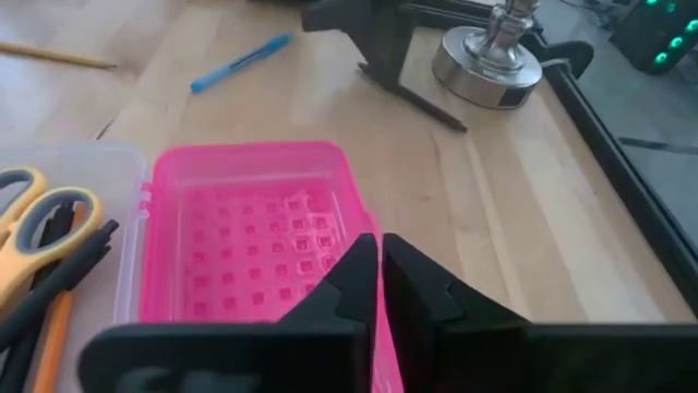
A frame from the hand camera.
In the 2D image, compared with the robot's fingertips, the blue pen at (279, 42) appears higher.
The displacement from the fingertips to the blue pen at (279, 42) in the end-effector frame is 9.0 cm to the left, 7.9 cm up and 34.4 cm forward.
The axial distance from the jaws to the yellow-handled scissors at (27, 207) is 9.3 cm.
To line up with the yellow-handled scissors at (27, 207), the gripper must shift left.
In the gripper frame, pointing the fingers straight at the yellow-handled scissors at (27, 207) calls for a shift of 19.8 cm to the left and 2.3 cm down.
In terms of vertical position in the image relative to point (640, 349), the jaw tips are further up.
